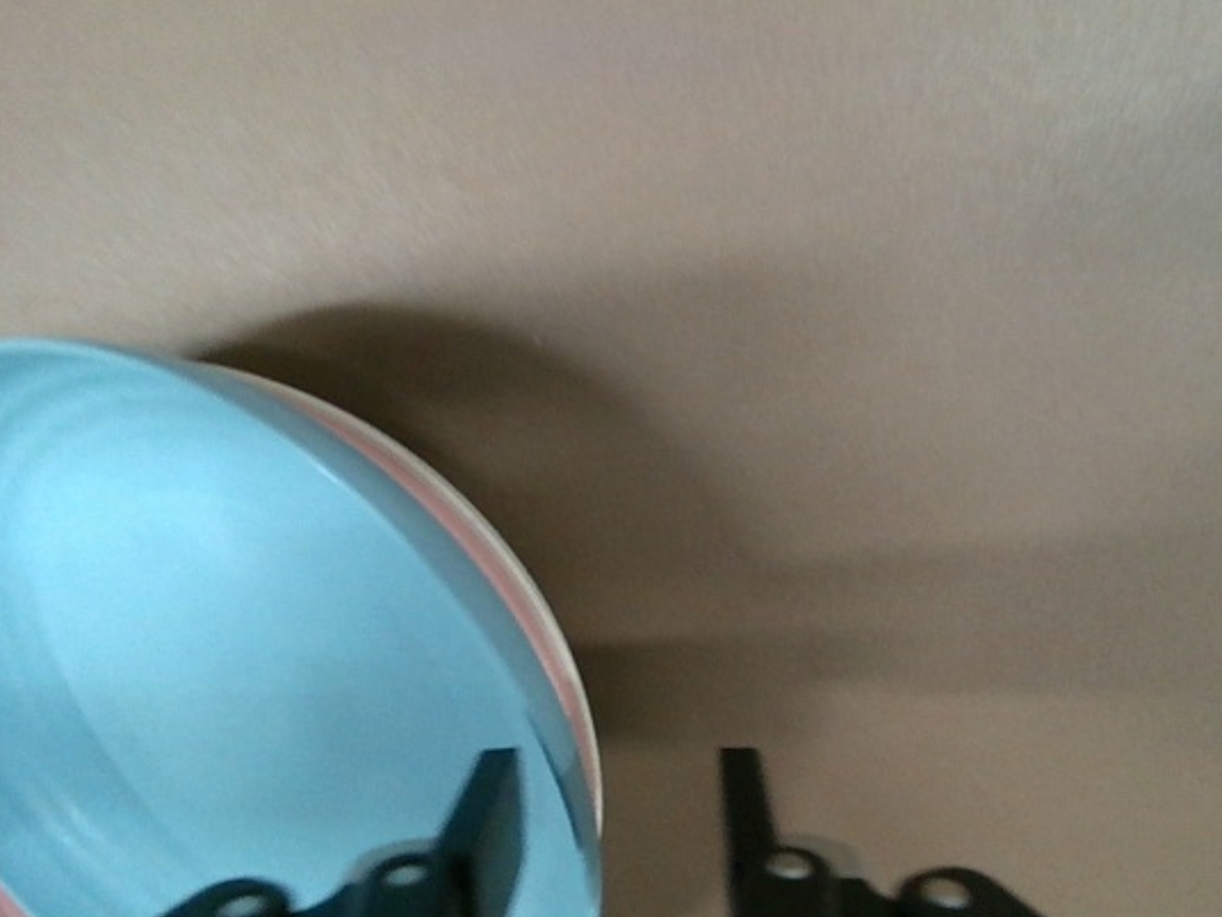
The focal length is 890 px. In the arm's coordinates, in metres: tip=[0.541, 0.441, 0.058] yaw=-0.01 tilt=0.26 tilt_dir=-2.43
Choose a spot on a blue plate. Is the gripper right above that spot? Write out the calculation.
Blue plate: pixel (197, 648)
Going straight down, the gripper lands at: (673, 654)
Error right in the picture ≈ -0.109 m
Error up in the picture ≈ 0.006 m
Picture right, in the arm's axes = (cos(yaw), sin(yaw)) = (cos(-0.01), sin(-0.01)) = (1.000, -0.010)
Picture up, in the arm's axes = (-sin(yaw), cos(yaw)) = (0.010, 1.000)
Move = error right · picture right + error up · picture up = -0.109 · (1.000, -0.010) + 0.006 · (0.010, 1.000) = (-0.109, 0.007) m
Target = tip + move = (0.541, 0.441) + (-0.109, 0.007) = (0.432, 0.448) m
Distance to move = √((-0.109)² + 0.007²) = 0.109 m
Lined up (within 0.02 m)? 0.109 ≥ 0.02, so no
